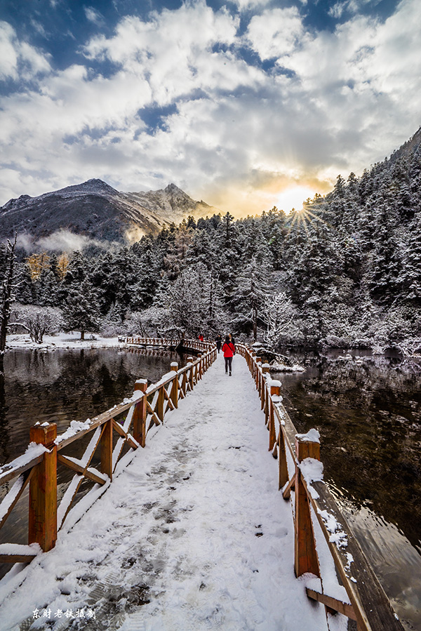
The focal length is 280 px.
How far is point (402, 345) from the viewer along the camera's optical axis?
28078 millimetres

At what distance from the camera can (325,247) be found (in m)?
36.9

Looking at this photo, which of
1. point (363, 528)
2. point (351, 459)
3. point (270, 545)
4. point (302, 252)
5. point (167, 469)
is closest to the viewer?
point (270, 545)

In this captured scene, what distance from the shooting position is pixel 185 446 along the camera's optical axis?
555cm

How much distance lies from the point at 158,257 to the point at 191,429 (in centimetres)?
5290

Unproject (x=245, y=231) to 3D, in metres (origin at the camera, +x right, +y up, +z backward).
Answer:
(7.00, 16.63, -54.50)

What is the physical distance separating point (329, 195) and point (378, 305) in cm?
3524

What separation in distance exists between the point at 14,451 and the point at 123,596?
791 centimetres

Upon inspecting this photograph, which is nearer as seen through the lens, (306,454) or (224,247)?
(306,454)

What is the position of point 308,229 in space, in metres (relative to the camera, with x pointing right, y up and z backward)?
(15.48, 13.65, -43.62)

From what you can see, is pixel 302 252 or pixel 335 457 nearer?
pixel 335 457

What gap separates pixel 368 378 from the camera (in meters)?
19.1

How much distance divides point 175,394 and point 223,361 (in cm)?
1336

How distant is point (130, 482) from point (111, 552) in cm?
140

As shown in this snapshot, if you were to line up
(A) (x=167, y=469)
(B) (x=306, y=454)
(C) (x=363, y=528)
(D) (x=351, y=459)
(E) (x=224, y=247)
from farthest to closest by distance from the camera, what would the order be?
(E) (x=224, y=247) > (D) (x=351, y=459) > (C) (x=363, y=528) > (A) (x=167, y=469) > (B) (x=306, y=454)

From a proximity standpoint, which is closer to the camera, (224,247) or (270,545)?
(270,545)

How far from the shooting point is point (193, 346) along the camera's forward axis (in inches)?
1237

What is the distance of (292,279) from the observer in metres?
39.2

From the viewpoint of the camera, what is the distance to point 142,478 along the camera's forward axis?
429 cm

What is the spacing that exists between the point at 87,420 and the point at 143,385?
1.90 metres

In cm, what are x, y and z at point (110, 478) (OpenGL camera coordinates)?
(-148, -241, -409)

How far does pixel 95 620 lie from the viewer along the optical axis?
211 centimetres

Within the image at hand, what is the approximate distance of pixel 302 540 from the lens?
7.73ft
